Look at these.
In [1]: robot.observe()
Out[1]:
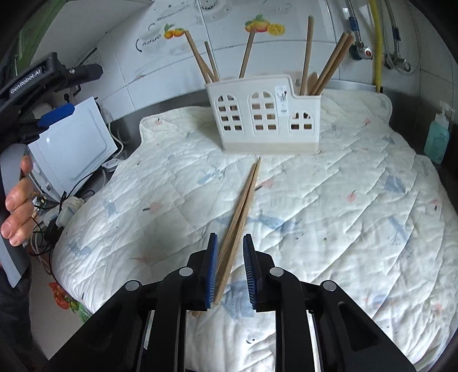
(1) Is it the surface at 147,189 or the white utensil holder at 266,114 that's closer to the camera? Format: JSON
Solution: {"value": "white utensil holder at 266,114"}
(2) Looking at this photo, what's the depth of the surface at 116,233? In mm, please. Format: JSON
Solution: {"value_mm": 241}
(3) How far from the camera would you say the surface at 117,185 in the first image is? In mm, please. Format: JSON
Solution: {"value_mm": 356}
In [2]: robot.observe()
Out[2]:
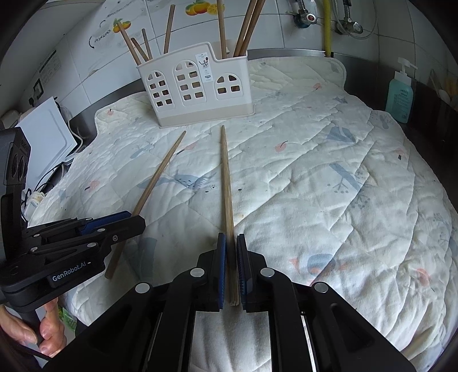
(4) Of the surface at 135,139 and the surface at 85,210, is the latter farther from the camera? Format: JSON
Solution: {"value": false}
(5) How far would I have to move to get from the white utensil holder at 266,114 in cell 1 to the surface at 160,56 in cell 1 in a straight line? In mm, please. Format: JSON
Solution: {"value_mm": 400}
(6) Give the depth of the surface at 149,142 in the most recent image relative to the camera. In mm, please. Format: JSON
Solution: {"value_mm": 287}
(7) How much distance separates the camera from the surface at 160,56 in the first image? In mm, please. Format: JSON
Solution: {"value_mm": 372}
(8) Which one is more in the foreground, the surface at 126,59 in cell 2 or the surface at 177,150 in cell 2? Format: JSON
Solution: {"value": "surface at 177,150 in cell 2"}
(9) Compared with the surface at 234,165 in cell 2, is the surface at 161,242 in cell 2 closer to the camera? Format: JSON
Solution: {"value": true}
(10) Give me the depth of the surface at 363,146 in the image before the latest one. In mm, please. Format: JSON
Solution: {"value_mm": 271}
